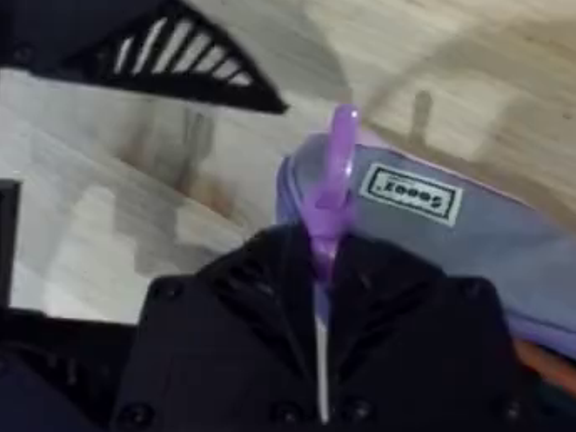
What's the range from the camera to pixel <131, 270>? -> 36.3 centimeters
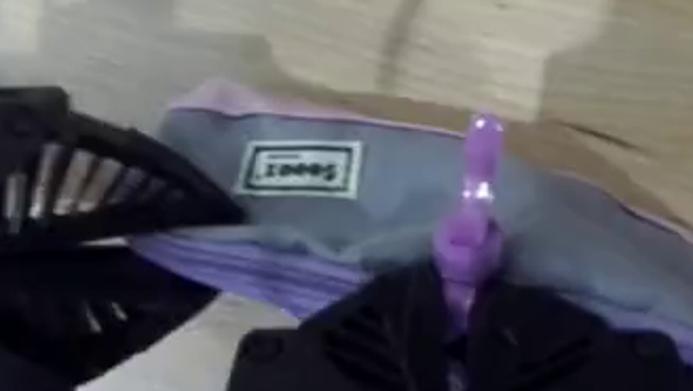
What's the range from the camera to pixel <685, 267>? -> 21.8 centimeters
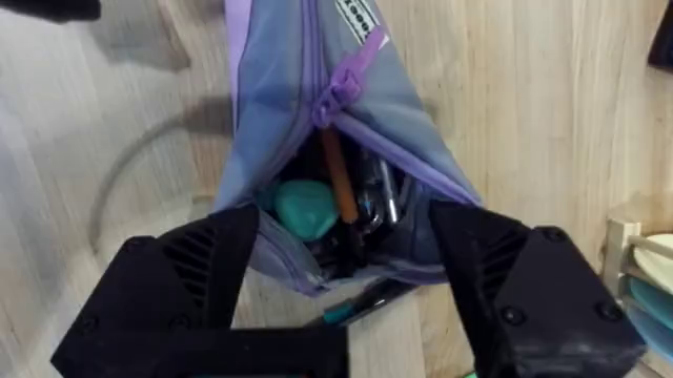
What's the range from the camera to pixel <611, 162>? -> 30.4 centimeters
